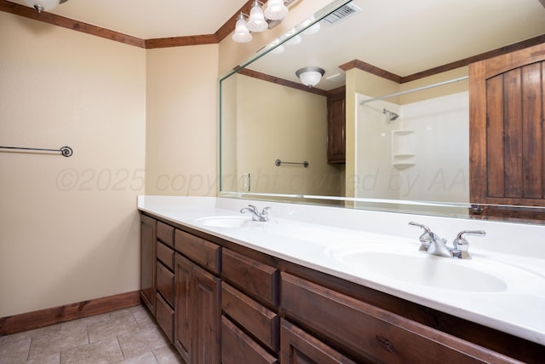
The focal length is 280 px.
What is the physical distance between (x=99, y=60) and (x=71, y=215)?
3.93 ft

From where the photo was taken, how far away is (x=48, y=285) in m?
2.00

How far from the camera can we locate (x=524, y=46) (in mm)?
848

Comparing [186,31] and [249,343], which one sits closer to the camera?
[249,343]

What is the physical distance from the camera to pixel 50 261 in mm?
2012

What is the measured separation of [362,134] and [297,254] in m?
0.78

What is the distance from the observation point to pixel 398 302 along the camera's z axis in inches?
21.5

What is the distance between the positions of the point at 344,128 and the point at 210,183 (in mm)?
1271

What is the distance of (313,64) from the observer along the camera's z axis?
1.55 metres

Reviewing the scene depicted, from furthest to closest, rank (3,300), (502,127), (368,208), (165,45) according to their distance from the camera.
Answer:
(165,45) → (3,300) → (368,208) → (502,127)

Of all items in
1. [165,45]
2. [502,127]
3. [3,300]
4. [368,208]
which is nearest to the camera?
[502,127]

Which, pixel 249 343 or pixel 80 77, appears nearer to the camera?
pixel 249 343

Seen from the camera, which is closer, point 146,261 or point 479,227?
point 479,227

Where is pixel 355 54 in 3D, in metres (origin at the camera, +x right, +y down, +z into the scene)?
(0.39, -0.61, 1.34)

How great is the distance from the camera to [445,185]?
1036 mm

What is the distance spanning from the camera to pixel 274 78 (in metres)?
1.85

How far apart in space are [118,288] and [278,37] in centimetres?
221

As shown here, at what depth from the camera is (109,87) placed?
2223 mm

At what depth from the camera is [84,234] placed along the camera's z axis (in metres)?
2.13

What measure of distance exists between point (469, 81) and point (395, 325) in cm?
90

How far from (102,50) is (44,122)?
27.6 inches

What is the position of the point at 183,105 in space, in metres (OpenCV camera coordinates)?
(-0.74, -0.63, 2.33)

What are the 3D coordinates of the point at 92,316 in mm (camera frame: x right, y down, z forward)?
(-1351, 1009, 2111)
